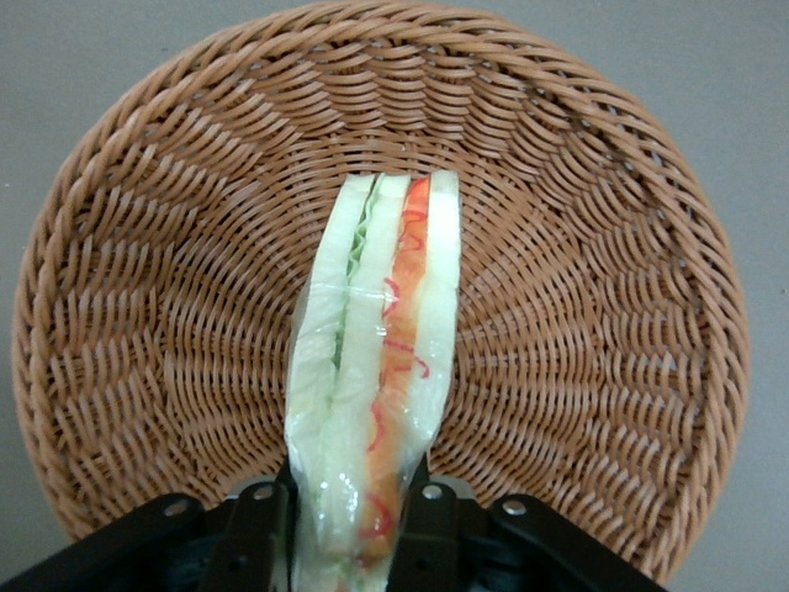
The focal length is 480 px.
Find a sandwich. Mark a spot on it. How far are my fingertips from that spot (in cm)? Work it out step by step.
Where the fingertips would meet: pixel (362, 455), depth ≈ 16.3 cm
Sandwich: pixel (375, 370), depth ≈ 13.5 cm
Forward = object depth - fingertip depth = 13.5 - 16.3 = -2.8 cm
Right of the fingertips ≈ 0.6 cm
Down from the fingertips ≈ -3.3 cm
Distance = √(forward² + right² + down²) = √((-2.8)² + 0.6² + (-3.3)²) = 4.4 cm
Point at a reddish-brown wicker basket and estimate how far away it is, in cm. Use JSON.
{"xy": [593, 310], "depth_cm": 22.6}
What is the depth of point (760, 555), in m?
0.260
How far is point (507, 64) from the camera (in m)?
0.169
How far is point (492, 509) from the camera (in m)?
0.112
